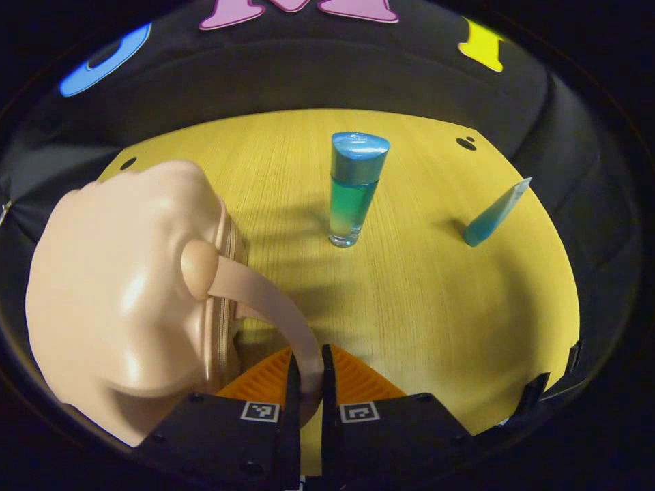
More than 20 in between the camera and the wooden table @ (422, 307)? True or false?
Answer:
false
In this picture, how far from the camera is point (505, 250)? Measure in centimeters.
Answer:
about 24.3 cm
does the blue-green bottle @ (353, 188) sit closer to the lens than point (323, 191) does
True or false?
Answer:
true
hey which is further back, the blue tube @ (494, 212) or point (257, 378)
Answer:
the blue tube @ (494, 212)
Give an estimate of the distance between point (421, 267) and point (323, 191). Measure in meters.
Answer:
about 0.163 m
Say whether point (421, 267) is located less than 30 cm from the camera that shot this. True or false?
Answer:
true
